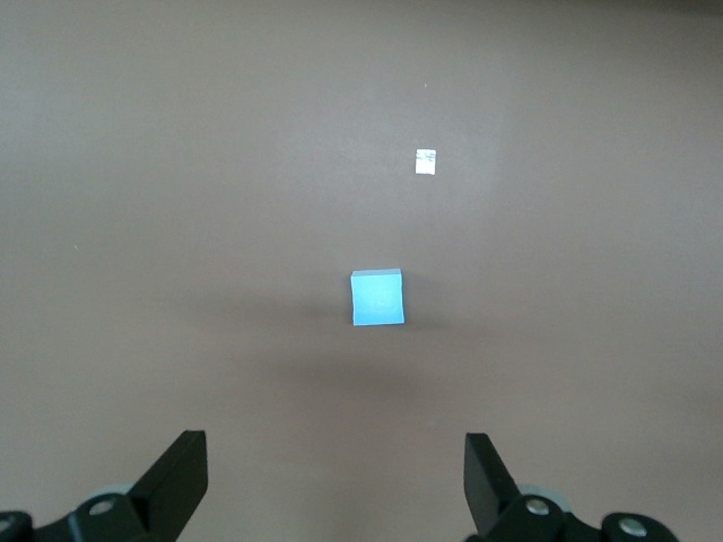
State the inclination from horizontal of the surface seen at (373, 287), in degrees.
about 8°
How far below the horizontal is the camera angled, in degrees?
about 82°
